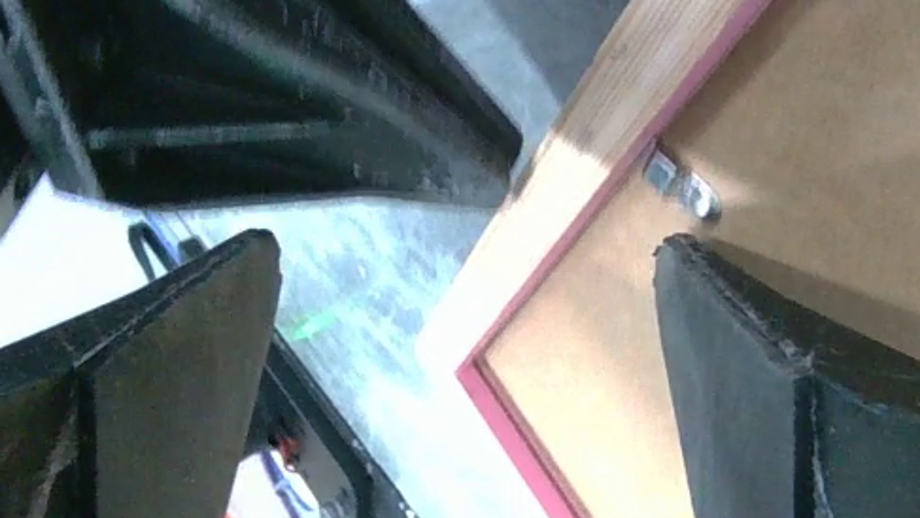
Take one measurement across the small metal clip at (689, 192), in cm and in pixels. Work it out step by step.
Real size ~ 1.6 cm
Opposite edges: (647, 160), (718, 214)
Size in pixels = sqrt((718 - 647)**2 + (214 - 160)**2) = 89 px
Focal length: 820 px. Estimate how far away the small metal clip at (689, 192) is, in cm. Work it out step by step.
Distance from the camera = focal length * real size / size in pixels = 820 * 1.6 / 89 = 14.7 cm
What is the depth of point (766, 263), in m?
0.142
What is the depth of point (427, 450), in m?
0.324
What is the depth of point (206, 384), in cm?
11.4
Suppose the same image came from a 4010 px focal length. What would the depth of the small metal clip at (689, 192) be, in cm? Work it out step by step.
Distance from the camera = focal length * real size / size in pixels = 4010 * 1.6 / 89 = 72.1 cm
